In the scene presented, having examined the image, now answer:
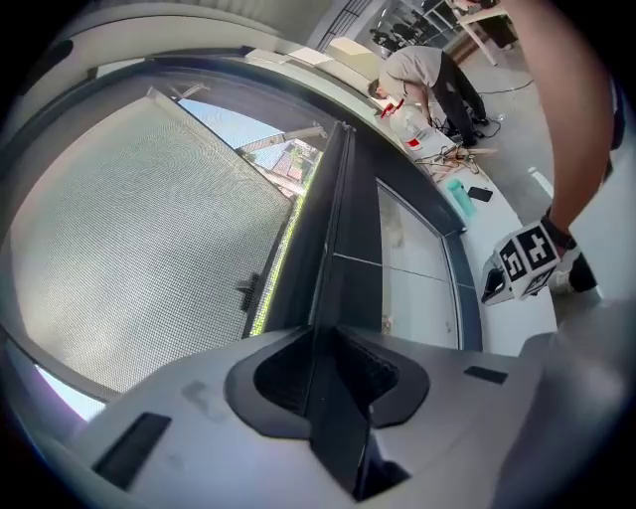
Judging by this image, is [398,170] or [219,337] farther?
[398,170]

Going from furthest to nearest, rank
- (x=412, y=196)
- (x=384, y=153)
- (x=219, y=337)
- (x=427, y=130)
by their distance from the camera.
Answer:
(x=427, y=130) > (x=412, y=196) > (x=384, y=153) > (x=219, y=337)

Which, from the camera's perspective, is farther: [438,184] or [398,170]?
[438,184]

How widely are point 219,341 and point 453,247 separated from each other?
3.390 ft

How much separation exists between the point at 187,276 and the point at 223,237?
0.503 ft

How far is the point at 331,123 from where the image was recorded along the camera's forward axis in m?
0.328

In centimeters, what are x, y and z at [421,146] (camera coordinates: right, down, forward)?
(75.0, -79.4, 84.7)

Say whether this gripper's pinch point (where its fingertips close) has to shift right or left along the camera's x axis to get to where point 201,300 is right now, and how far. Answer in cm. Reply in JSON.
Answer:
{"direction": "left", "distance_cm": 32.0}

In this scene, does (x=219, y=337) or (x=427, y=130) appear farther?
(x=427, y=130)

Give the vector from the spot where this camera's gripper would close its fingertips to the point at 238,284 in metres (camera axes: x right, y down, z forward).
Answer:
(-0.245, 0.038, 0.291)

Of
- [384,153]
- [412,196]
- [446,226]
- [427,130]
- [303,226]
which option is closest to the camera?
[303,226]

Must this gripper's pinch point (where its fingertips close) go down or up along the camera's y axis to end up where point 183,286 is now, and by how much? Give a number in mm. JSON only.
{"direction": "down", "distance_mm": 31}

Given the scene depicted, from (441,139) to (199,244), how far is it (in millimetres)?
1467

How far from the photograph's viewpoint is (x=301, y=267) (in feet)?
0.400

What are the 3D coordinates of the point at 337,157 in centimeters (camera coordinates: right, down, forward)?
(2.3, -13.3, 18.7)

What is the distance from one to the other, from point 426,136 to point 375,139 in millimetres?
896

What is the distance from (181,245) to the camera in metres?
0.312

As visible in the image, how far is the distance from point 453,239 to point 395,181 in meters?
0.475

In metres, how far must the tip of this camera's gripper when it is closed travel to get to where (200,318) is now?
0.393

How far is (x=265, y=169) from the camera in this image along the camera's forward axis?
499 millimetres

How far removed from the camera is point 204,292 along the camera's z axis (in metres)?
0.334

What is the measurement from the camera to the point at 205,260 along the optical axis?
354 millimetres

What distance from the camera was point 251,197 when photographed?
1.649ft

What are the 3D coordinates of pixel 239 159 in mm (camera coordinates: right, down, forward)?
(-289, -338, 449)

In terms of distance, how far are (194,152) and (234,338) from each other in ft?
1.967

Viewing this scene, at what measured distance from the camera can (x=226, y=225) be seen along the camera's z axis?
0.418 metres

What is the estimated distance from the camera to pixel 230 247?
0.415 meters
